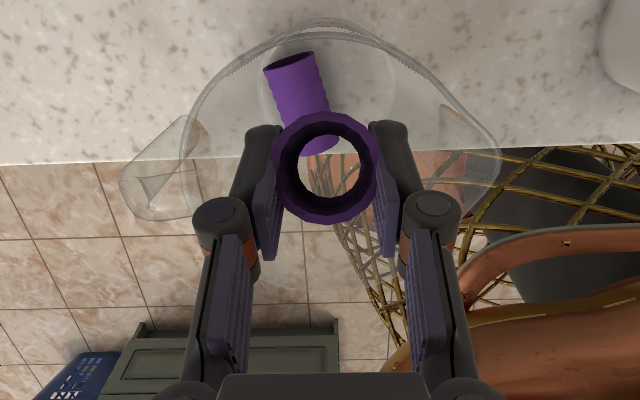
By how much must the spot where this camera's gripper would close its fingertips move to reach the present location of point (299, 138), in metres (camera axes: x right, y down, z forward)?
(-0.010, -0.014, 0.008)

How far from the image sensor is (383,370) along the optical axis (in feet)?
1.396

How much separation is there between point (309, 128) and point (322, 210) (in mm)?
29

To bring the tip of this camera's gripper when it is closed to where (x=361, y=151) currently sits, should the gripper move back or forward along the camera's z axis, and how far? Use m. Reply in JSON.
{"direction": "forward", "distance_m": 0.021}

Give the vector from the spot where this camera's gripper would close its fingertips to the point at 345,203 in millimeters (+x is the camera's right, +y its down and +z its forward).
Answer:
(7, 10, 8)

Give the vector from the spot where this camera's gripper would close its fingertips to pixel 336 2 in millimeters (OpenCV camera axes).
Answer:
(9, -121, 121)

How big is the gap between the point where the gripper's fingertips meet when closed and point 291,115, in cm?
13.5

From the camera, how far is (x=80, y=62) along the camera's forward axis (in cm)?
27.9

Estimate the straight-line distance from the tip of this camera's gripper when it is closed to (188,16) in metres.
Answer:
0.193

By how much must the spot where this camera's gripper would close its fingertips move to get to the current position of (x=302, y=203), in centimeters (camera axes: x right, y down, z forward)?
(-0.8, 1.0, -0.1)

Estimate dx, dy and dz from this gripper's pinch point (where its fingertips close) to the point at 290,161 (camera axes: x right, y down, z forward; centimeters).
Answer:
(-1.4, -0.6, 1.7)

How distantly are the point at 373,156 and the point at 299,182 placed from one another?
6.0 cm

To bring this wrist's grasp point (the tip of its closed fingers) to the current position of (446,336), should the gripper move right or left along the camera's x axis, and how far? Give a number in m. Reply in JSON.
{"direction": "right", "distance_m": 0.022}

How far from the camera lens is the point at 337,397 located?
58 millimetres

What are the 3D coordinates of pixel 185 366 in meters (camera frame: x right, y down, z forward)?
(-0.028, 0.034, 0.081)

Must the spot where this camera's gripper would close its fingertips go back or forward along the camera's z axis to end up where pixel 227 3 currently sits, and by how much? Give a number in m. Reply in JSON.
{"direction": "forward", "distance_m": 0.122}

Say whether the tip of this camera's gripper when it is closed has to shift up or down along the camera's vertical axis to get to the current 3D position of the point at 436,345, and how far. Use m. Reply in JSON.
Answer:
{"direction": "down", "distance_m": 0.038}

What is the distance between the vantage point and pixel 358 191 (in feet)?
0.481

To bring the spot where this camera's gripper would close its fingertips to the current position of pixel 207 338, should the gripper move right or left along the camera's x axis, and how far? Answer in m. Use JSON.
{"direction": "left", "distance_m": 0.025}
